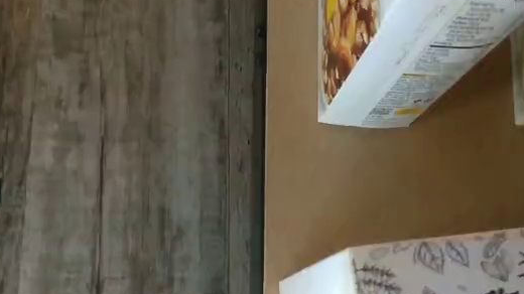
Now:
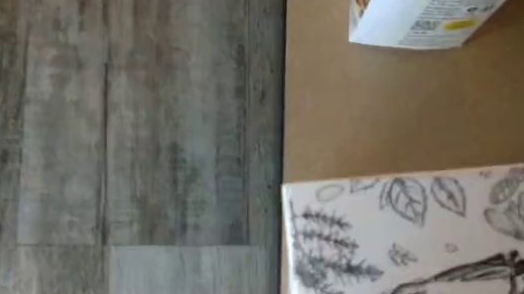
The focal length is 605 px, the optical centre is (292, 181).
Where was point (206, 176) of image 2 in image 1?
[190, 236]
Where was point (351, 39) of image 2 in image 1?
[320, 120]
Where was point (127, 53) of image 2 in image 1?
[121, 128]
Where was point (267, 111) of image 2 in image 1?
[245, 178]
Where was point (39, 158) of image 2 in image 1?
[40, 221]
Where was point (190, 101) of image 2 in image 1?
[177, 169]
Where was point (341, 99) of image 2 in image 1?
[312, 169]
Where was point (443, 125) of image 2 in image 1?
[397, 191]
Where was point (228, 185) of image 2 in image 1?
[210, 243]
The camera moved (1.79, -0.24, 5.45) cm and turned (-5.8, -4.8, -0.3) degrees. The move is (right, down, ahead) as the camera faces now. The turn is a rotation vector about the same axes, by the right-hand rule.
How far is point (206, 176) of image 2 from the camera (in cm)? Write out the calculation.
Same point in image 1: (190, 236)
Lens distortion: small
Corrected for the turn = (190, 236) rotated by (5.8, 4.8, 0.3) degrees = (242, 174)
Parallax in x = 242 - 206 = 36 px
Pixels from centre = 242 - 292 = -50 px
Depth = (focal length * move right - pixels from centre * move ahead) / parallax = (605 * 1.79 - (-50) * 5.45) / 36 = (1082.95 - (-272.5)) / 36 = 1355.45 / 36 = 37.7 cm
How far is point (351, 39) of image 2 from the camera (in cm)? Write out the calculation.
Same point in image 1: (320, 120)
Lens distortion: small
Corrected for the turn = (320, 120) rotated by (5.8, 4.8, 0.3) degrees = (372, 57)
Parallax in x = 372 - 351 = 21 px
Pixels from centre = 372 - 292 = 80 px
Depth = (focal length * move right - pixels from centre * move ahead) / parallax = (605 * 1.79 - 80 * 5.45) / 21 = (1082.95 - 436) / 21 = 646.95 / 21 = 30.8 cm
